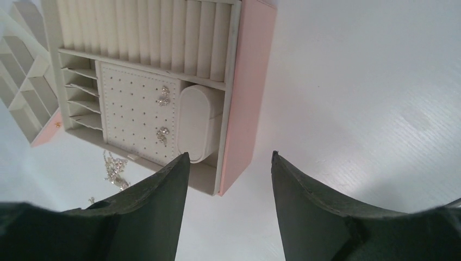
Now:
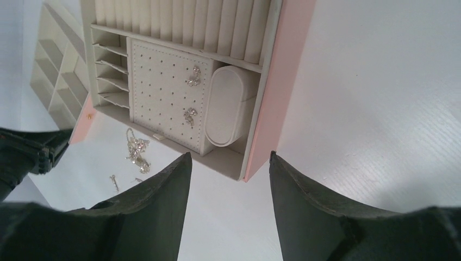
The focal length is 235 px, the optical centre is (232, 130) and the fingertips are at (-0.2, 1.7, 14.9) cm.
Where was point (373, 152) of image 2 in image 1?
[341, 157]
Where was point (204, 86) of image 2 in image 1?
[173, 105]
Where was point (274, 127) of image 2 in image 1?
[246, 140]
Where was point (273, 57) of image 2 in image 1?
[235, 75]
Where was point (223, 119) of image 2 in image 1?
[194, 136]
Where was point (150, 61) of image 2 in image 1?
[120, 83]
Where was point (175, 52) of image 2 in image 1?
[143, 73]
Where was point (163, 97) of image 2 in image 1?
[135, 117]
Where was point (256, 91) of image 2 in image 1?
[222, 108]
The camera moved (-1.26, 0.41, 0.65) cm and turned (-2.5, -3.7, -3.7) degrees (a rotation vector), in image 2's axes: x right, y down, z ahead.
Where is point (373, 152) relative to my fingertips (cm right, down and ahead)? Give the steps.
In image 1: (341, 157)
Lens distortion: small, but the shift is too small to rely on once the turn is undone
Estimated depth ≈ 22.7 cm
Right of the camera ≈ 13.8 cm
Down from the camera ≈ 2.1 cm
Offset = (right, down, depth) − fingertips = (13.8, 2.1, 22.7) − (-0.2, 1.7, 14.9) = (14.0, 0.4, 7.8) cm
Would the fingertips close on that exact spot? no
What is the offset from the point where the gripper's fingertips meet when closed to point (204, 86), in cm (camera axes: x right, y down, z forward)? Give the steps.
In image 1: (173, 105)
Lens distortion: small
Corrected for the turn = (173, 105) rotated by (2.5, 3.7, 3.7) degrees = (191, 92)
Shift in x = 191 − 204 = -13 px
Pixels from centre = 191 − 232 = -41 px
Depth = (focal length × move right − pixels from centre × move ahead) / shift = (235 × (-1.26) − (-41) × 0.65) / (-13) = (-296.1 − (-26.65)) / (-13) = -269.45 / (-13) = 20.7 cm
Right of the camera = (x − centre x) × depth / focal length = (204 − 232) × 20.7 / 235 = -2.5 cm
Down from the camera = (y − centre y) × depth / focal length = (86 − 130) × 20.7 / 235 = -3.9 cm
Offset = (right, down, depth) − fingertips = (-2.5, -3.9, 20.7) − (-0.2, 1.7, 14.9) = (-2.3, -5.6, 5.8) cm
Would the fingertips close on that exact spot? no
